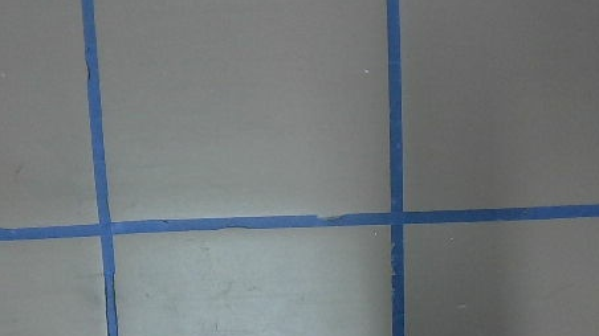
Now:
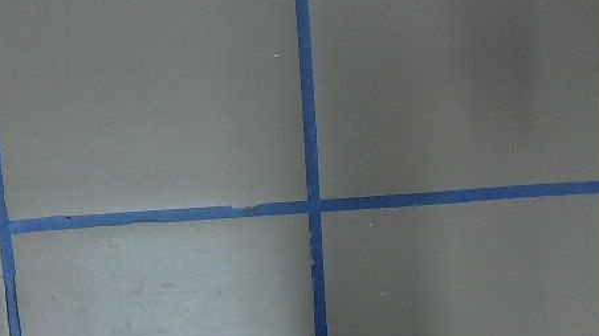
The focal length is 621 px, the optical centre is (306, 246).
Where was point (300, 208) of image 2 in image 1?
[383, 219]
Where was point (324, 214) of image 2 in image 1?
[406, 226]
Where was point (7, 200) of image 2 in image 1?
[110, 203]
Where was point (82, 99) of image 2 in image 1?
[182, 111]
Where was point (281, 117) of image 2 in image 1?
[369, 131]
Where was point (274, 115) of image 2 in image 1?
[362, 129]
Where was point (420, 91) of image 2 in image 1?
[508, 108]
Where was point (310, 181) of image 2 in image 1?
[394, 194]
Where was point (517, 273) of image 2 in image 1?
out of view
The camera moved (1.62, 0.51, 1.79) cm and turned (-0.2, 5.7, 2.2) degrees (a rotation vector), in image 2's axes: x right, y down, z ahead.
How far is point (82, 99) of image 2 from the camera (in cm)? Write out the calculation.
Match in image 1: (182, 111)
Lens distortion: small
Corrected for the turn = (182, 111) rotated by (0.2, -5.7, -2.2) degrees = (111, 111)
Shift in x = 111 − 82 = 29 px
Pixels from centre = 111 − 306 = -195 px
Depth = (focal length × move right − pixels from centre × move ahead) / shift = (621 × 1.62 − (-195) × 1.79) / 29 = (1006.02 − (-349.05)) / 29 = 1355.07 / 29 = 46.7 cm
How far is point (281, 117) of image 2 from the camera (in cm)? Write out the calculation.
Match in image 1: (369, 131)
Lens distortion: small
Corrected for the turn = (369, 131) rotated by (0.2, -5.7, -2.2) degrees = (303, 128)
Shift in x = 303 − 281 = 22 px
Pixels from centre = 303 − 306 = -3 px
Depth = (focal length × move right − pixels from centre × move ahead) / shift = (621 × 1.62 − (-3) × 1.79) / 22 = (1006.02 − (-5.37)) / 22 = 1011.39 / 22 = 46.0 cm
